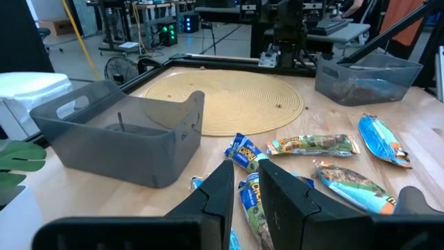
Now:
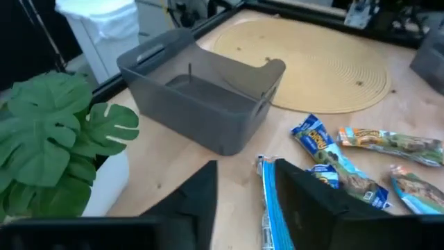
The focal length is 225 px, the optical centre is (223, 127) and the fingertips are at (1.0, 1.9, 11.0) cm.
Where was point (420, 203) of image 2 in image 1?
[343, 186]
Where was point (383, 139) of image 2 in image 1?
[303, 142]
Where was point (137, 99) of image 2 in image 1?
[60, 155]
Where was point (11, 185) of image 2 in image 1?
out of view
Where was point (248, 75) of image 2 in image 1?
[175, 110]
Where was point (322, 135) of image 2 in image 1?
[250, 148]
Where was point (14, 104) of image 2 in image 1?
out of view
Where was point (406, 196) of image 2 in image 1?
[331, 183]
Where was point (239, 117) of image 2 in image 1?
[163, 139]
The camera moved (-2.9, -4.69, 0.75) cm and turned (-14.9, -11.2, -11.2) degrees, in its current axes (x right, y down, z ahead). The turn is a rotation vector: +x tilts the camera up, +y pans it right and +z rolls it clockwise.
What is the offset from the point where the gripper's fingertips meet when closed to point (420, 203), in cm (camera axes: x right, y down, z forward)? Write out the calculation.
Match in image 1: (343, 186)
Lens distortion: small
Corrected for the turn = (343, 186) rotated by (14.9, 11.2, 11.2) degrees = (389, 158)
Parallax in y = 158 - 203 = -45 px
Pixels from centre = 158 - 127 = 31 px
Depth = (focal length * move down - pixels from centre * move ahead) / parallax = (225 * (-4.69) - 31 * 0.75) / (-45) = (-1055.25 - 23.25) / (-45) = -1078.5 / (-45) = 24.0 cm
Right of the camera: about 21.3 cm
Down from the camera: about 8.3 cm
From the fingertips = (right, down, depth) - fingertips = (21.3, 8.3, 24.0) - (1.0, 1.9, 11.0) = (20.3, 6.4, 13.0) cm
Would closing now pinch that exact spot? no
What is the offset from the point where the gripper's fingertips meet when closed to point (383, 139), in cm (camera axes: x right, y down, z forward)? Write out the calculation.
Match in image 1: (303, 142)
Lens distortion: small
Corrected for the turn = (303, 142) rotated by (14.9, 11.2, 11.2) degrees = (359, 103)
Parallax in y = 103 - 139 = -36 px
Pixels from centre = 103 - 127 = -24 px
Depth = (focal length * move down - pixels from centre * move ahead) / parallax = (225 * (-4.69) - (-24) * 0.75) / (-36) = (-1055.25 - (-18)) / (-36) = -1037.25 / (-36) = 28.8 cm
Right of the camera: about 20.7 cm
Down from the camera: about 1.6 cm
From the fingertips = (right, down, depth) - fingertips = (20.7, 1.6, 28.8) - (1.0, 1.9, 11.0) = (19.7, -0.3, 17.8) cm
Would closing now pinch that exact spot? no
